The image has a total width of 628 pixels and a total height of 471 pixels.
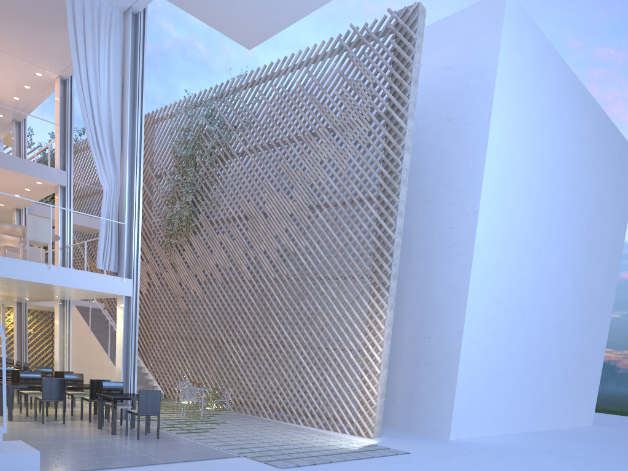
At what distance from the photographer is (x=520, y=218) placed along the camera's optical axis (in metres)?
6.62

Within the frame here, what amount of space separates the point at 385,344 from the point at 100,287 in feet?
9.30

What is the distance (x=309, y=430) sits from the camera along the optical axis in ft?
17.1

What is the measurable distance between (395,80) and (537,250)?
2826 millimetres

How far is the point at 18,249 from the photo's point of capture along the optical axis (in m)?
5.31

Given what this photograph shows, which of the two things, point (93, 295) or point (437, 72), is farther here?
point (437, 72)

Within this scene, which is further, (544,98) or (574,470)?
(544,98)

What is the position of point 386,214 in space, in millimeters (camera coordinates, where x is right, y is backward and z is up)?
(721, -5505, 181)

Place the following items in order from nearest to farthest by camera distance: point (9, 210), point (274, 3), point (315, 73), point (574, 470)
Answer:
point (574, 470) < point (274, 3) < point (315, 73) < point (9, 210)

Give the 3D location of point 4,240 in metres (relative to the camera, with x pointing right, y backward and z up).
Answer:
(-3.10, -5.44, -0.06)

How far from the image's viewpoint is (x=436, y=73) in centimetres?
682

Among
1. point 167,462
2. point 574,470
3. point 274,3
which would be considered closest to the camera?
point 167,462

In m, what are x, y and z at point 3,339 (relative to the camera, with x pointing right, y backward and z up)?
(-1.86, -3.02, -0.58)

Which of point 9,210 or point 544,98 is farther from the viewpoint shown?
point 9,210

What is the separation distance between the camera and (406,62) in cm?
586

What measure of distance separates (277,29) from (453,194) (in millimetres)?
2412

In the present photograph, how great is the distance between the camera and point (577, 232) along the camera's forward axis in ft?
25.9

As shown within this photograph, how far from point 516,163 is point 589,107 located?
2.23 m

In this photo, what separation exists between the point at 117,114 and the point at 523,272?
4.85m

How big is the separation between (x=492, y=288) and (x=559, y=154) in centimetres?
226

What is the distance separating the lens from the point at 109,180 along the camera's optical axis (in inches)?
209

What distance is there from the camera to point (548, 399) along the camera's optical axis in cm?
730

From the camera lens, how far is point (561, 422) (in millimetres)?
7669
